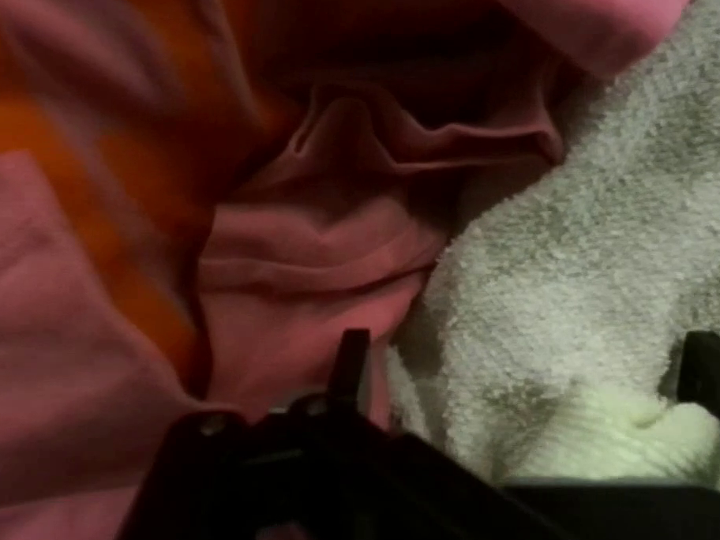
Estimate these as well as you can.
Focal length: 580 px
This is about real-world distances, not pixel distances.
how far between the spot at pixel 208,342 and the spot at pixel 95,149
5.6 centimetres
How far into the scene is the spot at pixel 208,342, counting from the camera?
15.5 centimetres
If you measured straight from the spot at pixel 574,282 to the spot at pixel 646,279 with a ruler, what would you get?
1.8 centimetres
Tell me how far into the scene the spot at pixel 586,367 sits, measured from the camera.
14.1 centimetres
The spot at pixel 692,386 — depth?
14.5 centimetres
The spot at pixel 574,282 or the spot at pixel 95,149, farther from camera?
the spot at pixel 574,282
